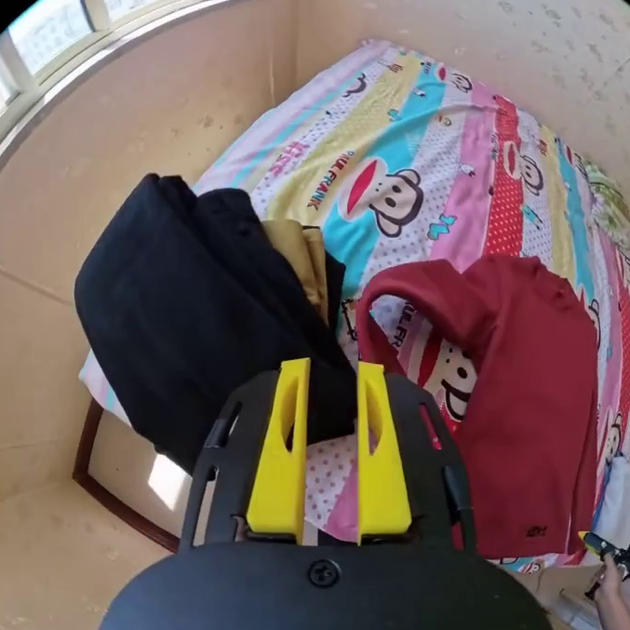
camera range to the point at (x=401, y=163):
0.615 m
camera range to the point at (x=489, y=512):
0.363 m
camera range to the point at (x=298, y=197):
0.556 m
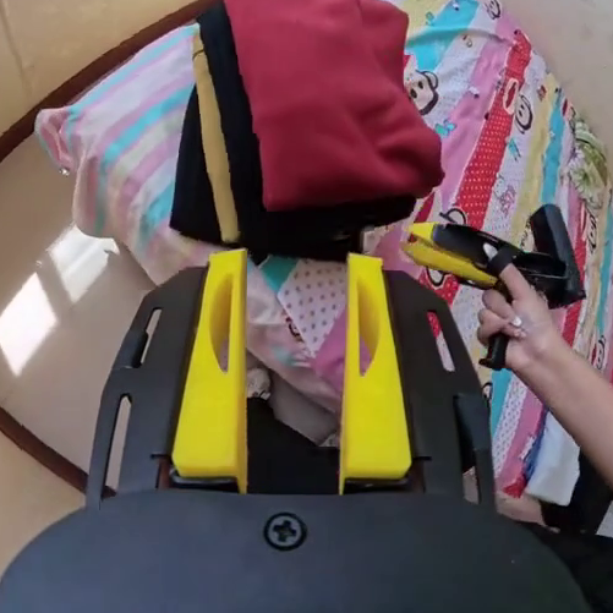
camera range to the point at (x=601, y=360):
1.292 m
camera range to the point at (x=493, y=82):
0.959 m
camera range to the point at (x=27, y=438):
0.909 m
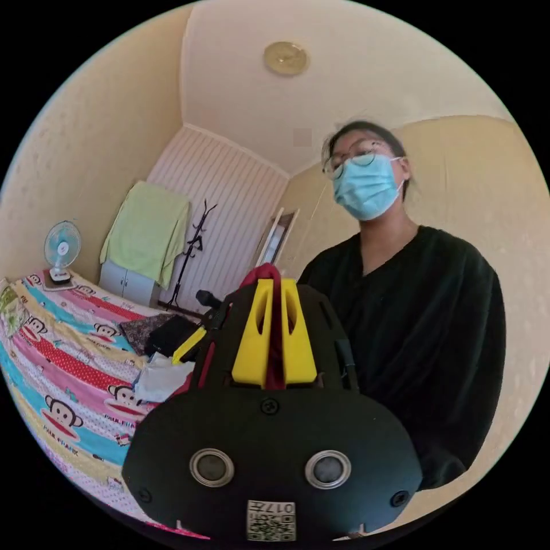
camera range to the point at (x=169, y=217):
2.056 m
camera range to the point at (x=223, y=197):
2.650 m
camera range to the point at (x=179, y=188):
2.272 m
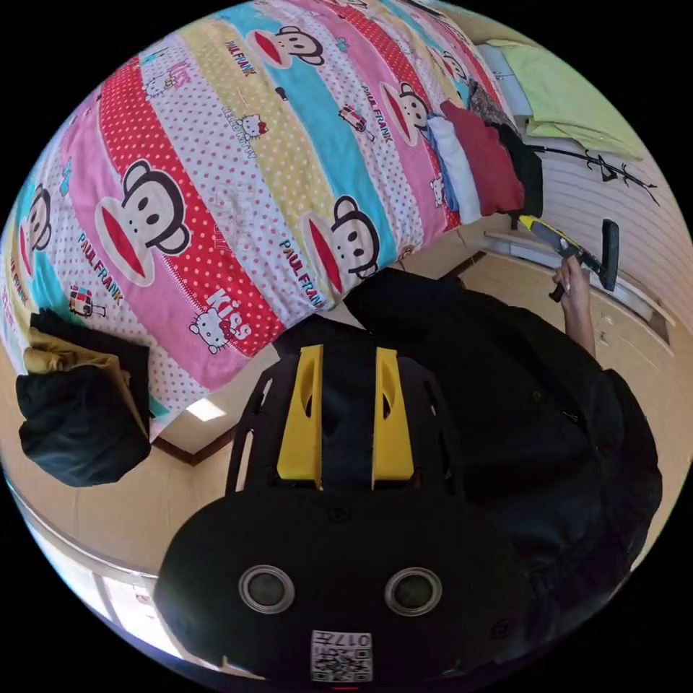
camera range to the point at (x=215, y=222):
0.292 m
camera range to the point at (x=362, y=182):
0.396 m
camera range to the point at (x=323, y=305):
0.511 m
